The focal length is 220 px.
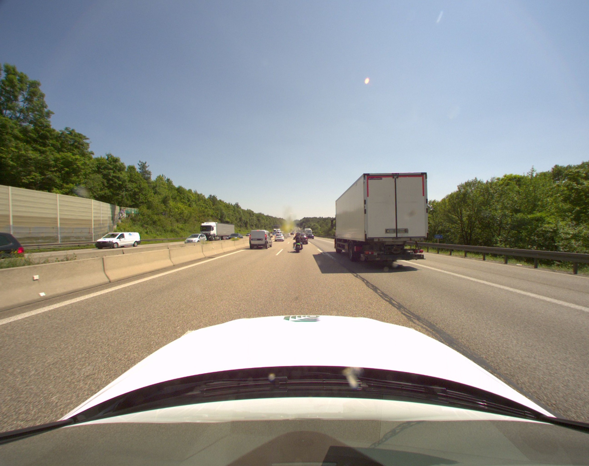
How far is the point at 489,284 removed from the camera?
21.1 ft

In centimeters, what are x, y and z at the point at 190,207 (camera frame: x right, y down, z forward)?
(-3684, -813, 7541)

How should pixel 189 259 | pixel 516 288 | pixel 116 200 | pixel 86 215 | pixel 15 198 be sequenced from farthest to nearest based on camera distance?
1. pixel 116 200
2. pixel 86 215
3. pixel 15 198
4. pixel 189 259
5. pixel 516 288

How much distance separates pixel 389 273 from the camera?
829 cm

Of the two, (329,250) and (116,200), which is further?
(116,200)

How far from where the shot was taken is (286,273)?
27.4 ft

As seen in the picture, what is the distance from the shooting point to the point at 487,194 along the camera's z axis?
1812 cm

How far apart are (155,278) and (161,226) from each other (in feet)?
178

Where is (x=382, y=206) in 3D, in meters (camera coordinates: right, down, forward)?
(3.27, -0.97, 8.60)

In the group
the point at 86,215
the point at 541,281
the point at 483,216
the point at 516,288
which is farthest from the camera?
the point at 86,215

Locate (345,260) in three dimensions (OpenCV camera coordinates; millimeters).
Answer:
(2583, 1567, 12157)

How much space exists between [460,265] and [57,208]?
3682cm

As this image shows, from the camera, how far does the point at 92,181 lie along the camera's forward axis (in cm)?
3321

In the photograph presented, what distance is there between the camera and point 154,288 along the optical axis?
6.35 meters

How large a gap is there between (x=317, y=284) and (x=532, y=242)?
20.6 metres

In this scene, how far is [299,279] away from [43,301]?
633 centimetres

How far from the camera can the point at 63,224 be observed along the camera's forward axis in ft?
81.8

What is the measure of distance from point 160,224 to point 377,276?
56427 millimetres

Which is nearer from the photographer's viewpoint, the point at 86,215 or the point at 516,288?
the point at 516,288

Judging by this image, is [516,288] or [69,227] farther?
[69,227]

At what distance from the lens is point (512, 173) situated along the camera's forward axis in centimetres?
2585

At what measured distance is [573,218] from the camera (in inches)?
556

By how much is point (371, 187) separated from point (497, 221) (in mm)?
16121
